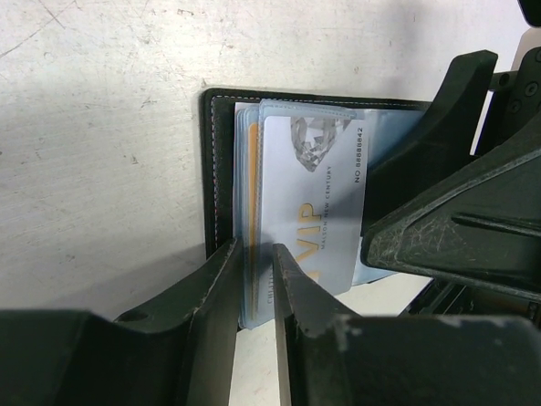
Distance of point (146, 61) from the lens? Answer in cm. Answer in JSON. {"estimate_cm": 11.8}
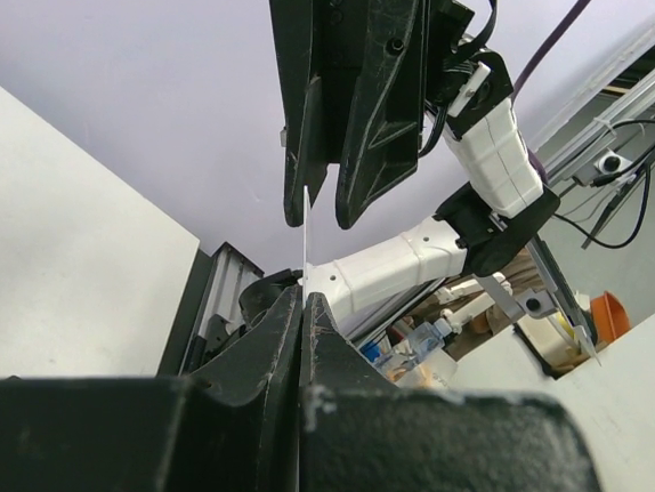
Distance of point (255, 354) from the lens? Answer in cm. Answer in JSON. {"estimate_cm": 9.0}
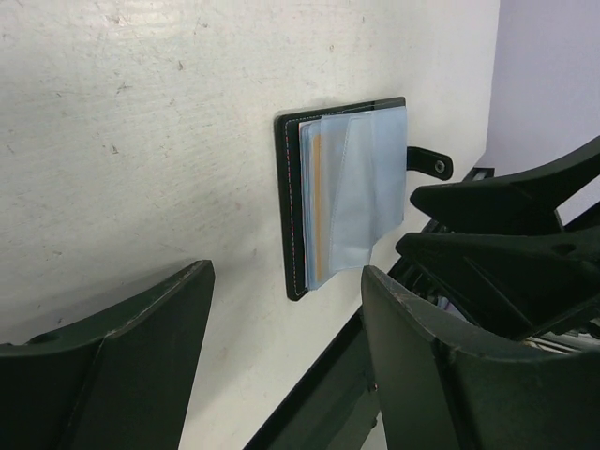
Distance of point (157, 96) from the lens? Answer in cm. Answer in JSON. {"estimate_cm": 12.7}
